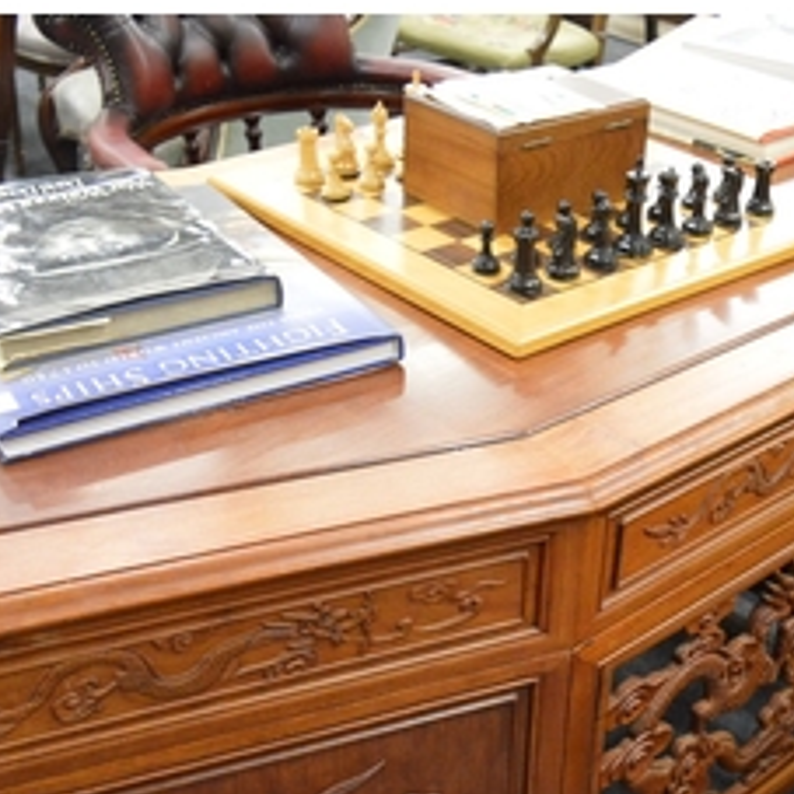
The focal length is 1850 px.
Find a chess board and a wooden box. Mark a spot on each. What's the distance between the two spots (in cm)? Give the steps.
Chess board: at (491, 306), depth ≈ 160.8 cm
Wooden box: at (522, 145), depth ≈ 170.1 cm
Offset across the image ≈ 16.5 cm
Depth offset = 170.1 − 160.8 = 9.3 cm
Total distance = √(offset across the image² + depth offset²) = √(16.5² + 9.3²) = 18.9 cm
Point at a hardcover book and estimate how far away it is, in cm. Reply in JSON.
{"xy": [145, 362], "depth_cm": 143.7}
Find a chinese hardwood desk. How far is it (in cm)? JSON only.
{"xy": [386, 652], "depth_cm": 144.7}
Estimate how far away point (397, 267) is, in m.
1.660
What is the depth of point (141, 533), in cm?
131.9
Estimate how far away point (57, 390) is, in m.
1.390
